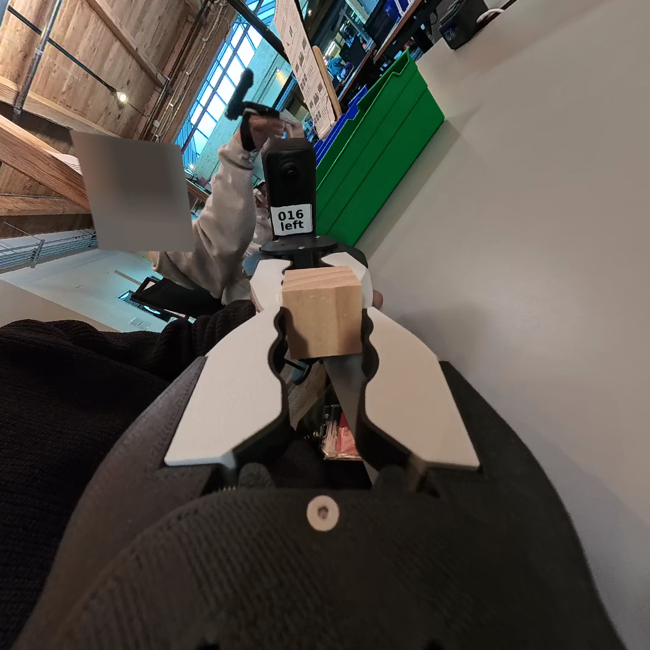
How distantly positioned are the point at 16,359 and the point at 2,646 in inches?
8.89

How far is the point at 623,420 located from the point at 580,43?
0.34 meters

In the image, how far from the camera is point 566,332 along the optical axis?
0.14 metres

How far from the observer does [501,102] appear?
0.990 feet

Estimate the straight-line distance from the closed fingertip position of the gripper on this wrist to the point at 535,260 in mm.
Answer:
140

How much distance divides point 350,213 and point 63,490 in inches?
17.26

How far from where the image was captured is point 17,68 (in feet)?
8.59

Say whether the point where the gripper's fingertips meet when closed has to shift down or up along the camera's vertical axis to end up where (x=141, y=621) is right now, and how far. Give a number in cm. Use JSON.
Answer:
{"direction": "down", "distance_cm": 4.9}

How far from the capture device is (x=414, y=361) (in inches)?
3.70

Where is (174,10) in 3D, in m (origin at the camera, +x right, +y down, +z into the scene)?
(-2.264, -4.718, 4.094)

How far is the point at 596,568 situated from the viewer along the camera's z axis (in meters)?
0.10

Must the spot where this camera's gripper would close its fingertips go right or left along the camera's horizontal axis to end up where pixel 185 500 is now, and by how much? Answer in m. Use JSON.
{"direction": "left", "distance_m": 0.028}

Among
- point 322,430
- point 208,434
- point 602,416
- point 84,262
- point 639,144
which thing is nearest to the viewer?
point 208,434

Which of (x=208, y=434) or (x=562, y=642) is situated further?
(x=208, y=434)

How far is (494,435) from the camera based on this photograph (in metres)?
0.07

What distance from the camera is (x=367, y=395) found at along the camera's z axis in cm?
8.0

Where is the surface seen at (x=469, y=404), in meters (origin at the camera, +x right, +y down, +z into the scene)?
(0.041, 0.023, 0.078)

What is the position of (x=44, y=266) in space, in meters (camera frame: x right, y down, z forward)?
(-3.842, -0.800, 3.736)

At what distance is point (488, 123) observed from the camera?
30.1 cm

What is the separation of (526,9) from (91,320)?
4.43 m

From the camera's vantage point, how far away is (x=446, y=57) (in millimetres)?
579

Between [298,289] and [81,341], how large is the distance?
0.36 m

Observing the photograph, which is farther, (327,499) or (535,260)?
(535,260)

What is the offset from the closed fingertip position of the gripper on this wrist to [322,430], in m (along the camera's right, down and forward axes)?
(-0.004, 0.148, 0.217)

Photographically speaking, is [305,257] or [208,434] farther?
[305,257]

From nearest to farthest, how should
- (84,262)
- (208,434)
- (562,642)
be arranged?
1. (562,642)
2. (208,434)
3. (84,262)

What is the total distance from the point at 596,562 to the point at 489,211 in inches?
8.97
